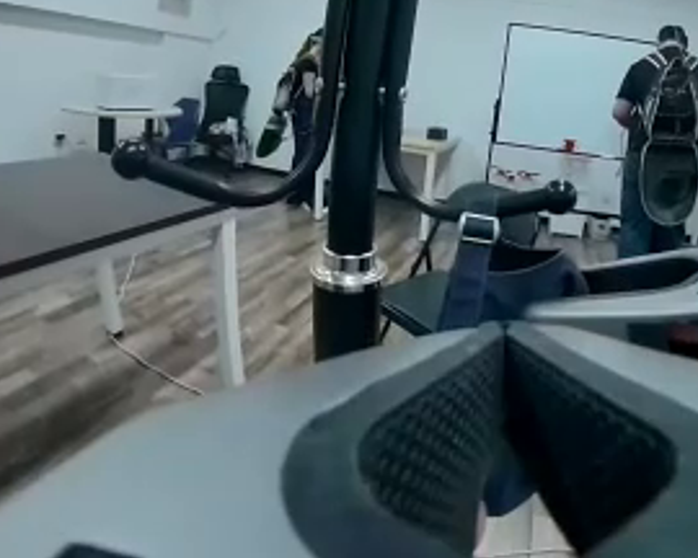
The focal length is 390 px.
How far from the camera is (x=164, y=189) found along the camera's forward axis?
1.224 meters

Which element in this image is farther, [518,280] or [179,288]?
[179,288]

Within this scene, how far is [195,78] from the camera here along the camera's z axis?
4188mm

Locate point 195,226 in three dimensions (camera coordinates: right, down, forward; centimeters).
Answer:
(-42.6, -12.6, 113.2)

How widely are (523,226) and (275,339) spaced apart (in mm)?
1194

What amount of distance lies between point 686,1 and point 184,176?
12.662 ft

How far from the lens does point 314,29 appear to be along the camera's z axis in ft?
11.683

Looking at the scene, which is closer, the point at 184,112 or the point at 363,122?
the point at 363,122

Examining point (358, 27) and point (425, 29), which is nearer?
point (358, 27)

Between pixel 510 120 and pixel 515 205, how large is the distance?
2492 mm

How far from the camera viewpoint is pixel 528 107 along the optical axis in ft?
7.224

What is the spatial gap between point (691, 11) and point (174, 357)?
4.218 metres

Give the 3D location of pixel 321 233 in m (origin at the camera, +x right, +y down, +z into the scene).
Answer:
(-0.203, -0.324, 3.010)

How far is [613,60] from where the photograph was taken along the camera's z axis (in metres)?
1.802

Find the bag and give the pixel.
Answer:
(489,275)

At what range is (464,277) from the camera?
0.214 meters

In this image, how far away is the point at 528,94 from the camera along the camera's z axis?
85.26 inches

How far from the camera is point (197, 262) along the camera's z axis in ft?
8.169
